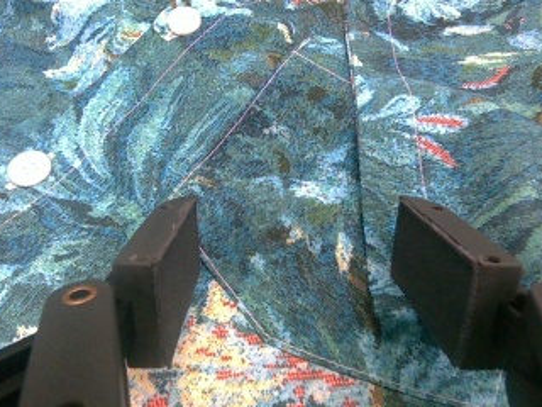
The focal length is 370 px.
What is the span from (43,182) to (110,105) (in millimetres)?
67

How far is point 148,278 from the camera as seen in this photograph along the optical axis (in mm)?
74

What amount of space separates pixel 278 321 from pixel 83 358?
0.437 feet

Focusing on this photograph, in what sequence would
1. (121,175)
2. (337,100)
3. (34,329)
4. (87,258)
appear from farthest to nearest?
(337,100) > (121,175) > (87,258) > (34,329)

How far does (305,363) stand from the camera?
170 mm

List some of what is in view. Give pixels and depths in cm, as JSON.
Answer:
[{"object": "cloth", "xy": [271, 128], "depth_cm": 23.6}]

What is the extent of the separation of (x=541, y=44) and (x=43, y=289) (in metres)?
0.341

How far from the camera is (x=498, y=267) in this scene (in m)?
0.073

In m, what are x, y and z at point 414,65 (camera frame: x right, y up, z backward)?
(0.102, 0.098, -0.262)

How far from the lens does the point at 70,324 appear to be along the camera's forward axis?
0.202ft

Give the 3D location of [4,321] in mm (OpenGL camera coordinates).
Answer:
(-128, -57, -174)

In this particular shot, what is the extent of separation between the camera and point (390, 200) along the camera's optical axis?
210 millimetres

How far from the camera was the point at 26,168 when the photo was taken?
0.222 metres

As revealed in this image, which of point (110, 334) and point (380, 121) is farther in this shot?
point (380, 121)

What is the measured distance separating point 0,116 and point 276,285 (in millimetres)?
218

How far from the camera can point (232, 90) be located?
0.248 m

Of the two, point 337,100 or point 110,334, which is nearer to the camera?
point 110,334

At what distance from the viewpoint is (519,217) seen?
0.178 metres
